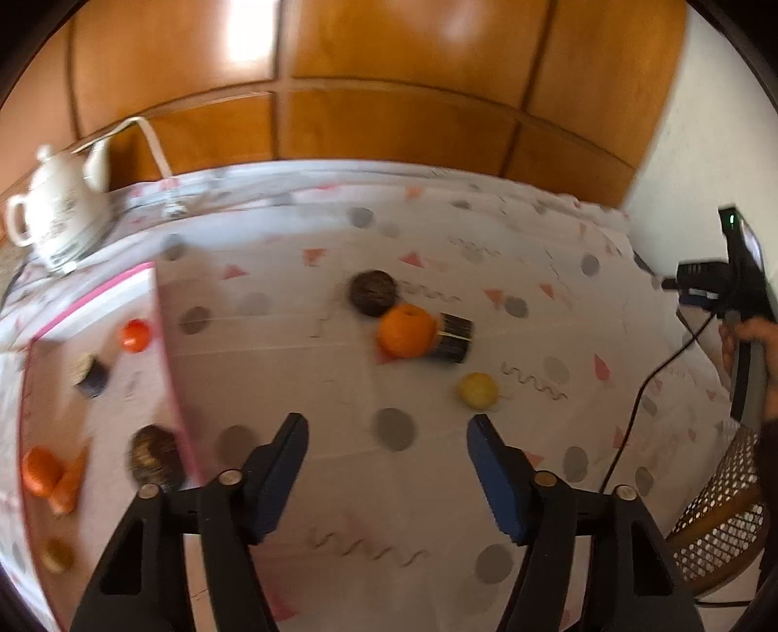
Jaw opening for the orange @ (x=406, y=327) in inches? Return JSON.
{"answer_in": 1.6}
